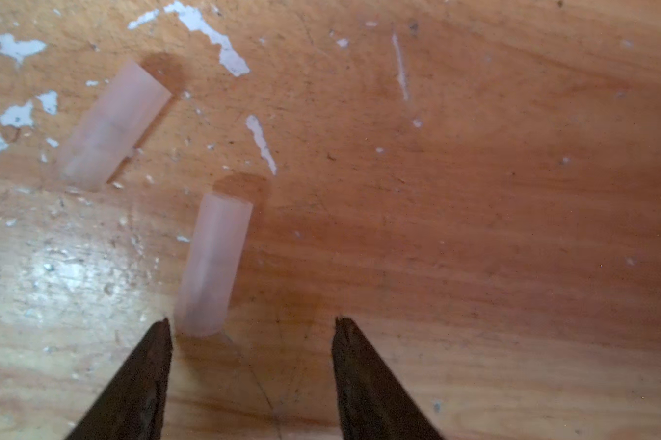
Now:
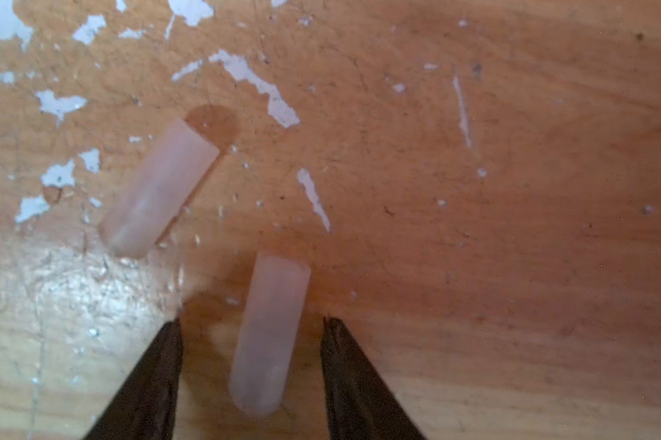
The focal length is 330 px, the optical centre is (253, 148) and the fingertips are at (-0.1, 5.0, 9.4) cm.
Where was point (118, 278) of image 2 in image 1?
[73, 216]
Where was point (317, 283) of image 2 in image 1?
[263, 223]
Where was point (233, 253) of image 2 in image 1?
[184, 193]
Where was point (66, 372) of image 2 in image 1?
[20, 305]
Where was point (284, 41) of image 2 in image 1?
out of view
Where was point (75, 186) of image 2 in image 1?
[33, 127]
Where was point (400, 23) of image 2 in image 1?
out of view
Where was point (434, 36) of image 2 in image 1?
out of view
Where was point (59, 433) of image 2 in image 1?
[13, 363]
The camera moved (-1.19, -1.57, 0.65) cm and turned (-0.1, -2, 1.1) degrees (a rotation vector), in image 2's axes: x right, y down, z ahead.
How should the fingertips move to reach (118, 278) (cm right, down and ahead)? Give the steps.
Same point in image 1: (73, 216)
Lens distortion: small
Without the rotation = (73, 216) rotated by (0.1, 2, -1.1) degrees = (89, 217)
Disparity in y = 217 - 278 = -61 px
Pixels from centre = 217 - 148 = 69 px
Depth = (focal length × move down - pixels from centre × move ahead) / disparity = (330 × (-1.57) - 69 × 0.65) / (-61) = (-518.1 - 44.85) / (-61) = -562.95 / (-61) = 9.2 cm
Right of the camera ≈ -3.8 cm
Down from the camera ≈ 3.4 cm
Offset = (right, down, depth) - fingertips = (-3.8, 3.4, 9.2) - (-0.1, 5.0, 9.4) = (-3.7, -1.6, -0.2) cm
Would the fingertips close on that exact spot? maybe
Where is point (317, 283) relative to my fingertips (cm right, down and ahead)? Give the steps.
Same point in image 1: (263, 223)
Lens distortion: small
Without the rotation = (263, 223) rotated by (0.1, 2, -1.1) degrees = (276, 222)
Disparity in y = 222 - 283 = -61 px
Pixels from centre = 222 - 148 = 74 px
Depth = (focal length × move down - pixels from centre × move ahead) / disparity = (330 × (-1.57) - 74 × 0.65) / (-61) = (-518.1 - 48.1) / (-61) = -566.2 / (-61) = 9.3 cm
Right of the camera ≈ 1.8 cm
Down from the camera ≈ 3.6 cm
Offset = (right, down, depth) - fingertips = (1.8, 3.6, 9.3) - (-0.1, 5.0, 9.4) = (1.9, -1.4, -0.1) cm
Would the fingertips close on that exact spot? maybe
